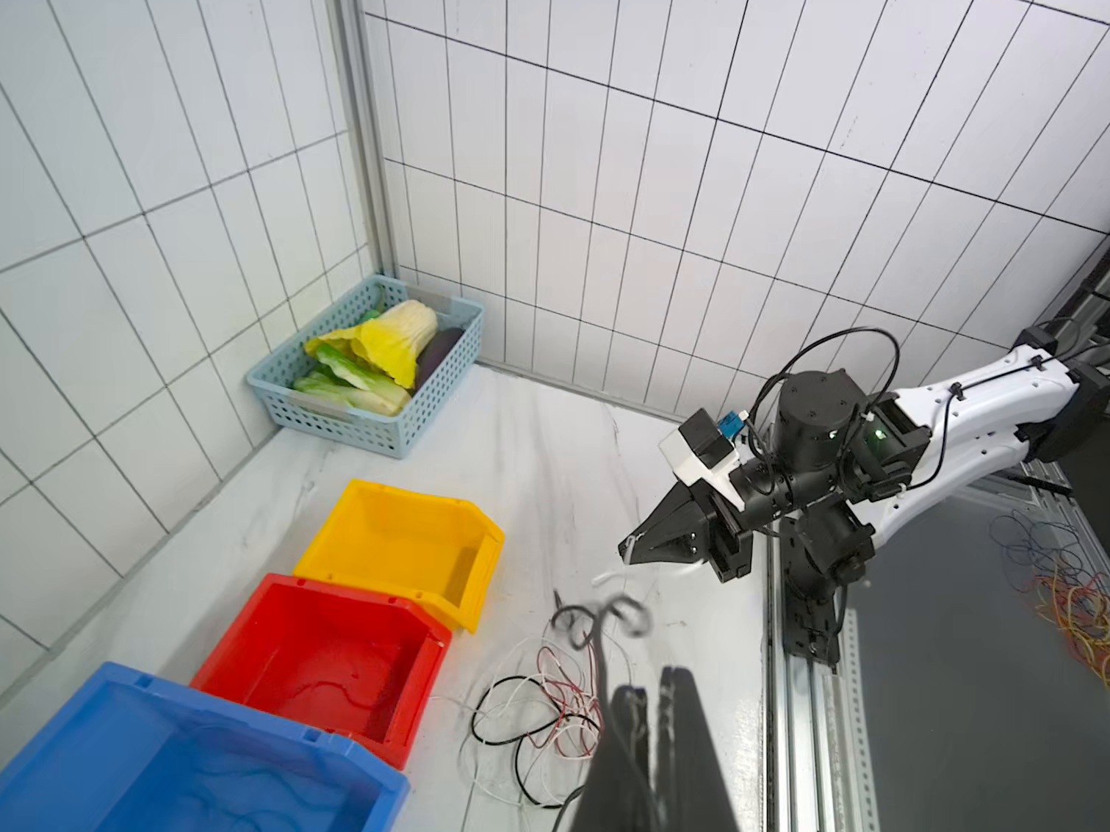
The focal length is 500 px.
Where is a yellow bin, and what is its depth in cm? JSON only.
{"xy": [406, 544], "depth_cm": 60.3}
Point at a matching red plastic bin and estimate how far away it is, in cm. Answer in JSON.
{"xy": [328, 657], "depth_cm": 50.7}
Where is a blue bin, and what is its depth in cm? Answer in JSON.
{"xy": [161, 774], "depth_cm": 42.4}
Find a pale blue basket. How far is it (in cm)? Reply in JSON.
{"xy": [382, 434], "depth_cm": 65.5}
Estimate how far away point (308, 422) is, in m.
0.664
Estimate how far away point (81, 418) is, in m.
0.462
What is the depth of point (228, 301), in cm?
59.1
